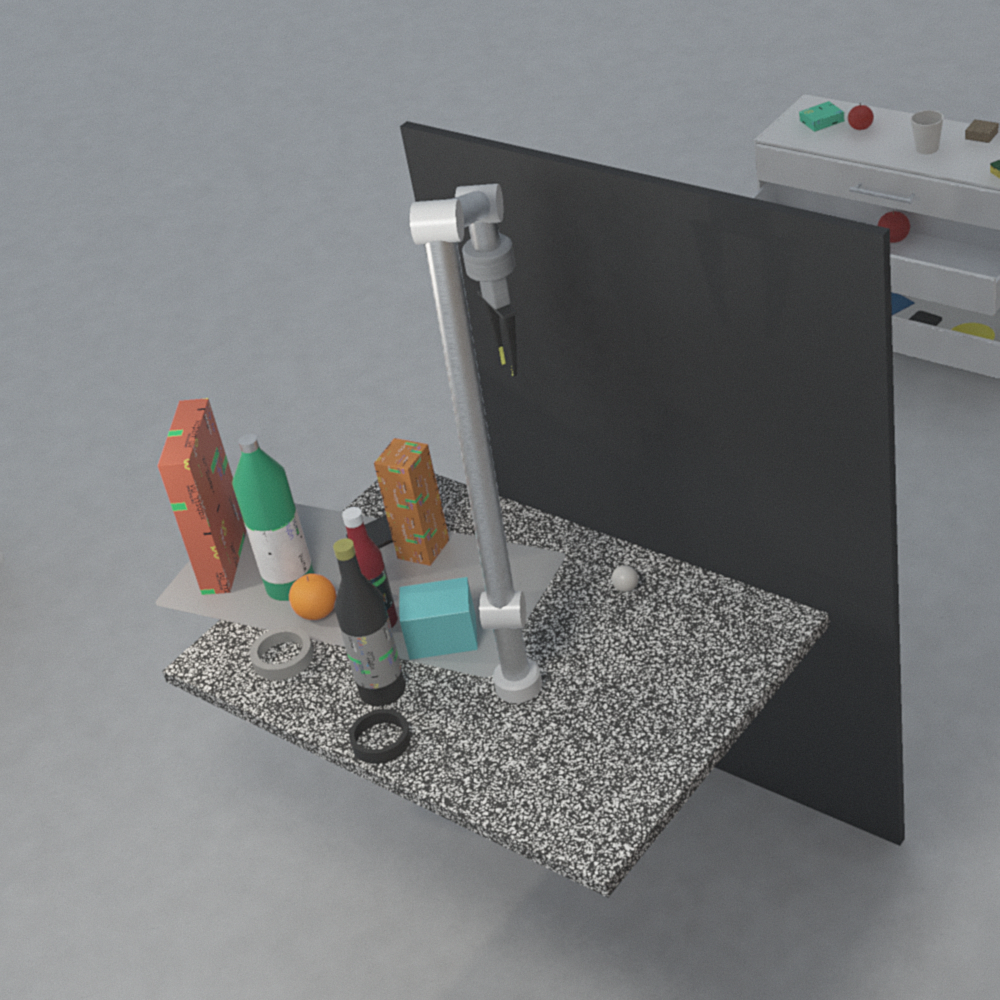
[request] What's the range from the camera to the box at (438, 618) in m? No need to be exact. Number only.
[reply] 2.9
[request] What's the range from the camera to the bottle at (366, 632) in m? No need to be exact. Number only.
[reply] 2.8
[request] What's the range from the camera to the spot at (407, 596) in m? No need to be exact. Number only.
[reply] 2.9
